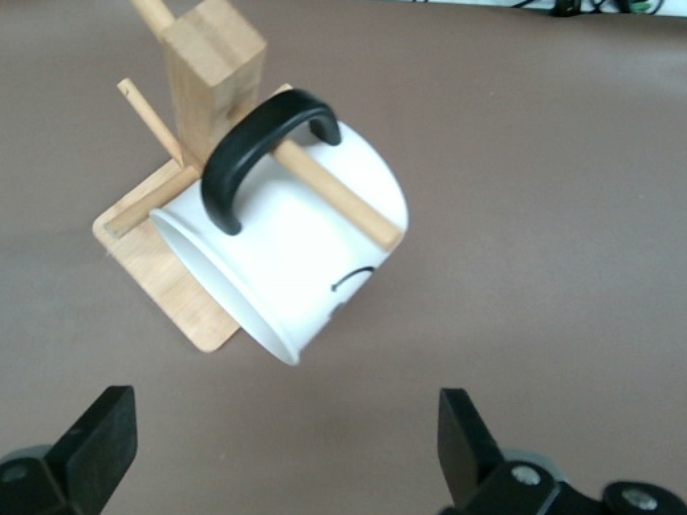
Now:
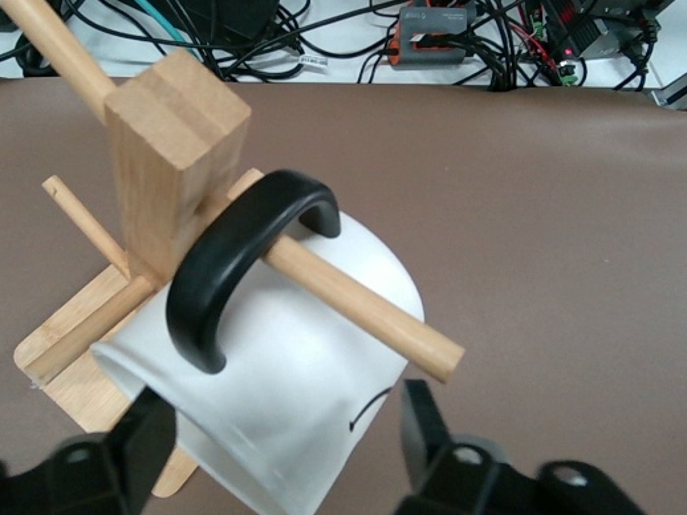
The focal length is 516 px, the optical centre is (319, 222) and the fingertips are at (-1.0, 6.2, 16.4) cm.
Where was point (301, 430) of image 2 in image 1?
[294, 283]
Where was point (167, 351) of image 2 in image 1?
[202, 216]
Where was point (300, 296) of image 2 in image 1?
[301, 187]
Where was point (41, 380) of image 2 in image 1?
[113, 238]
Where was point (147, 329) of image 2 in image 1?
[190, 201]
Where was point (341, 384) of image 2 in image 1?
[328, 255]
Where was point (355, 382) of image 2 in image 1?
[340, 256]
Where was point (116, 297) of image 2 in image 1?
[171, 180]
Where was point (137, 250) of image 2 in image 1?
[187, 144]
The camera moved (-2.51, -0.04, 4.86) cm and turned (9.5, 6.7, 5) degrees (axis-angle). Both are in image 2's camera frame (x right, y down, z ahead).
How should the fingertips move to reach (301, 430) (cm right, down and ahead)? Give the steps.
Match in image 1: (294, 283)
Lens distortion: small
Without the rotation = (294, 283) rotated by (-9.5, -6.7, -5) degrees = (240, 378)
Parallax in x = 240 - 301 = -61 px
Pixels from centre = 240 - 319 = -79 px
Depth = (focal length * move right - pixels from centre * move ahead) / parallax = (516 * (-2.51) - (-79) * 4.86) / (-61) = (-1295.16 - (-383.94)) / (-61) = -911.22 / (-61) = 14.9 cm
Right of the camera = (x - centre x) * depth / focal length = (301 - 319) * 14.9 / 516 = -0.5 cm
Down from the camera = (y - centre y) * depth / focal length = (430 - 222) * 14.9 / 516 = 6.0 cm
Offset = (right, down, depth) - fingertips = (-0.5, 6.0, 14.9) - (-1.0, 6.2, 16.4) = (0.5, -0.2, -1.5) cm
If I closed now, would that point be between the fingertips? yes
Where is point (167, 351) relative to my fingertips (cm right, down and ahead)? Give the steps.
Match in image 1: (202, 216)
Lens distortion: small
Without the rotation = (202, 216) rotated by (-9.5, -6.7, -5) degrees = (138, 317)
Parallax in y = 317 - 351 = -34 px
Pixels from centre = 317 - 222 = 95 px
Depth = (focal length * move down - pixels from centre * move ahead) / parallax = (516 * (-0.04) - 95 * 4.86) / (-34) = (-20.64 - 461.7) / (-34) = -482.34 / (-34) = 14.2 cm
Right of the camera = (x - centre x) * depth / focal length = (167 - 319) * 14.2 / 516 = -4.2 cm
Down from the camera = (y - centre y) * depth / focal length = (351 - 222) * 14.2 / 516 = 3.5 cm
Offset = (right, down, depth) - fingertips = (-4.2, 3.5, 14.2) - (-1.0, 6.2, 16.4) = (-3.2, -2.7, -2.2) cm
If I closed now, would that point be between the fingertips? no
